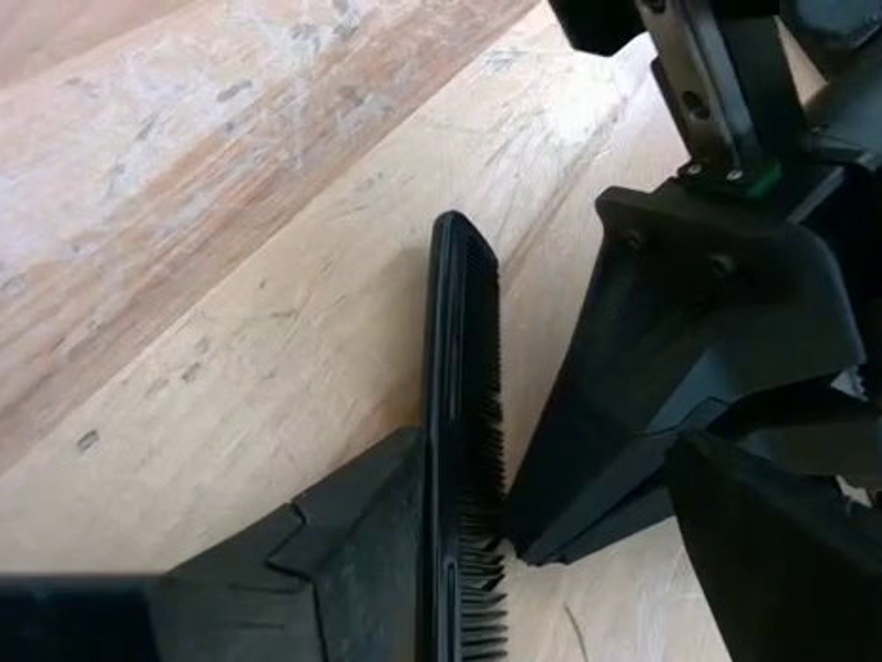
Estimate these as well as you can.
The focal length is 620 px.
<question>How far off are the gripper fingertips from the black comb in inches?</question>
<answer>1.4</answer>
